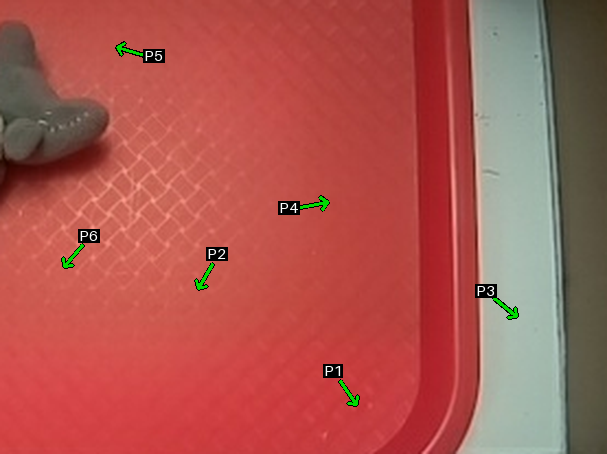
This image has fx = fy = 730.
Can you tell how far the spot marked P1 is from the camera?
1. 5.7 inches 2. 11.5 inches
2. 11.5 inches
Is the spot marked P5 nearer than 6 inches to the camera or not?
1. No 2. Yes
1. No
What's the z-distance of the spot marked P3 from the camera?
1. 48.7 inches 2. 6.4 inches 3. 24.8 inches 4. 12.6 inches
4. 12.6 inches
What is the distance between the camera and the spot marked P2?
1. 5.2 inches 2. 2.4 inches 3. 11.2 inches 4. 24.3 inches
3. 11.2 inches
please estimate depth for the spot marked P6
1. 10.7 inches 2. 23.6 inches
1. 10.7 inches
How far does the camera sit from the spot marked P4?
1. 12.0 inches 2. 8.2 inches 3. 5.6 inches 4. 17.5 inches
1. 12.0 inches
